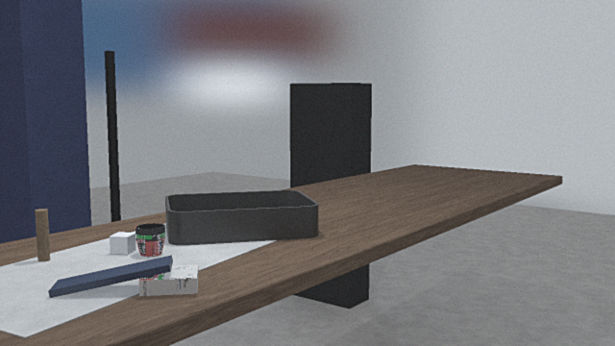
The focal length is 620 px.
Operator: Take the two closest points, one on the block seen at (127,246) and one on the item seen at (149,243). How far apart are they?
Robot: About 1.1 centimeters
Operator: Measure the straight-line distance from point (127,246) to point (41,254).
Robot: About 12.6 centimeters
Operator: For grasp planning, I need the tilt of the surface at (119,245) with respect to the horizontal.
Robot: About 90 deg
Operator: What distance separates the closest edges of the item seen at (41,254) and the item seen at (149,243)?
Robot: About 12.8 centimeters
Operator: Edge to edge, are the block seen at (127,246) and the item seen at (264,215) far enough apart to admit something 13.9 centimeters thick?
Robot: Nope
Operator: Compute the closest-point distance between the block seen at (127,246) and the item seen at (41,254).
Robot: About 8.9 centimeters
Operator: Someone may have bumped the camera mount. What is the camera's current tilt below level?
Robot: About 7 deg
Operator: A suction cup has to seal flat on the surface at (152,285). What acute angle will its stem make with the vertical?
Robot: About 90 deg
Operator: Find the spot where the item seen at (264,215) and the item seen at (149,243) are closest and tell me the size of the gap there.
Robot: About 4.1 centimeters
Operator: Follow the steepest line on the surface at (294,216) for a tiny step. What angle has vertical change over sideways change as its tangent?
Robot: About 90 deg
